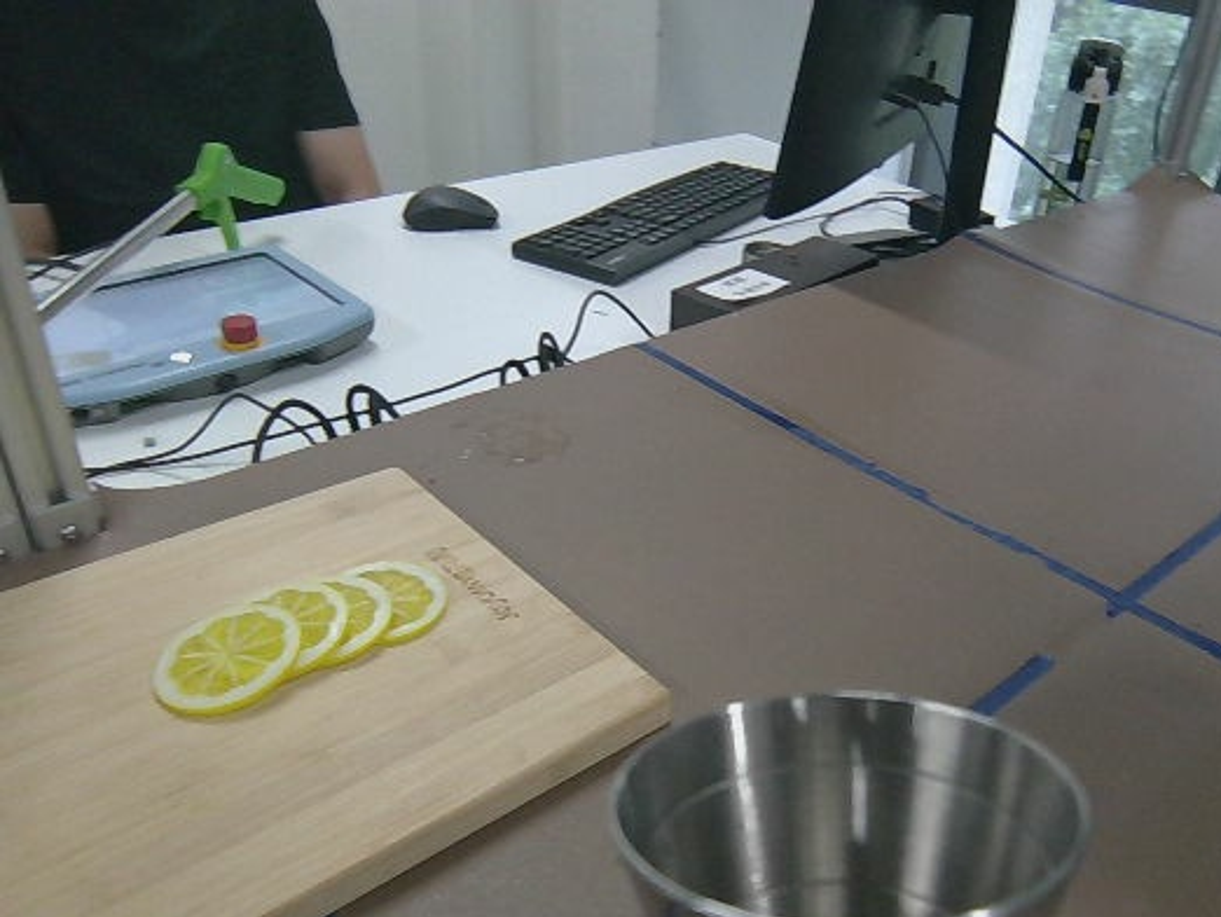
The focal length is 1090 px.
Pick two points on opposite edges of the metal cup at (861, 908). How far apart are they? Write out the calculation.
Real size ≈ 3.9 cm
Opposite edges: (646, 908), (1053, 908)
Size in pixels = 1053 - 646 = 407 px
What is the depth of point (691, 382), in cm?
74.8
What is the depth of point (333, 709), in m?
0.44
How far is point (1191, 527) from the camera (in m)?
0.64
